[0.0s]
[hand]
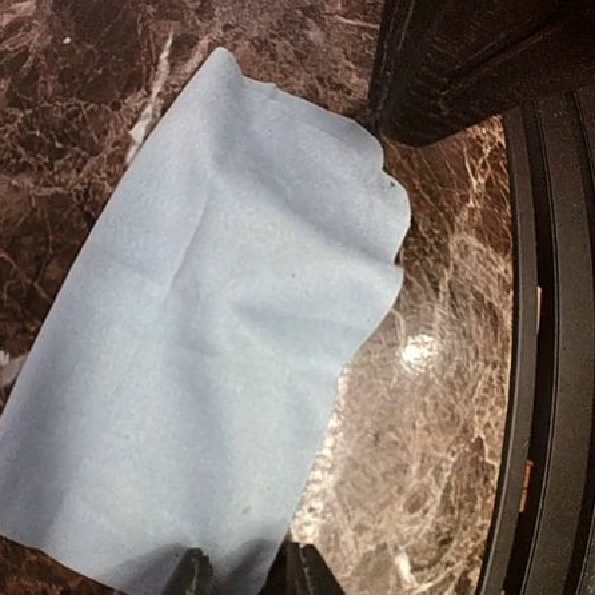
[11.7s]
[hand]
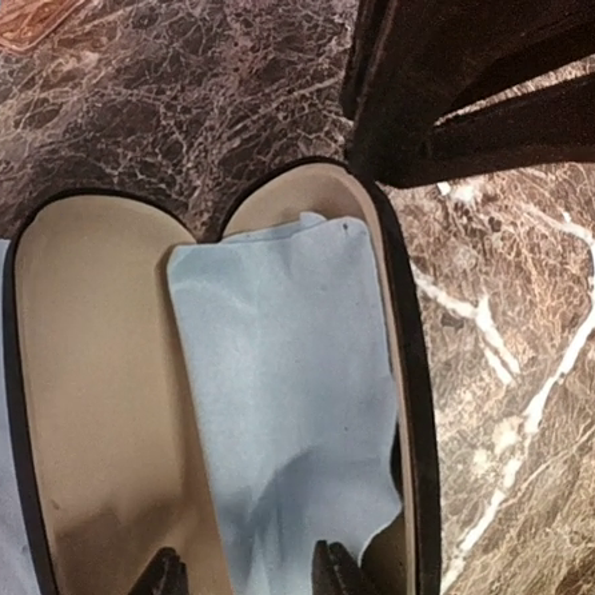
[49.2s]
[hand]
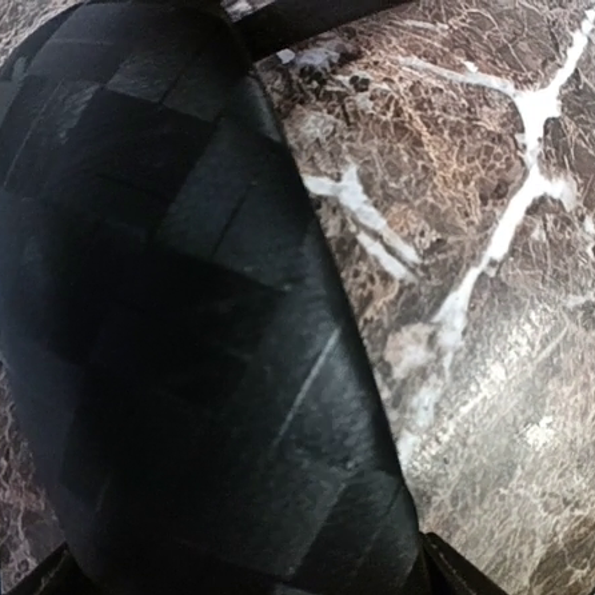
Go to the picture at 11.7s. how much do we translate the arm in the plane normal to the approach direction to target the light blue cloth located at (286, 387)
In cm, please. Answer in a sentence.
The sideways and vertical offset from the gripper's axis to the light blue cloth located at (286, 387) is 0.9 cm to the right and 2.4 cm up.
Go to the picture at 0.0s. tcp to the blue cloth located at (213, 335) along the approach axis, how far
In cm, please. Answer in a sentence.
Ignoring sideways offset, the blue cloth located at (213, 335) is ahead of the fingertips along the gripper's pointing direction by 3.0 cm.
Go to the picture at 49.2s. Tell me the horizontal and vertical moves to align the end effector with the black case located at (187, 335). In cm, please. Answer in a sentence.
Lining up the fingers on the black case located at (187, 335) means moving them 1.0 cm to the left and 5.9 cm up.
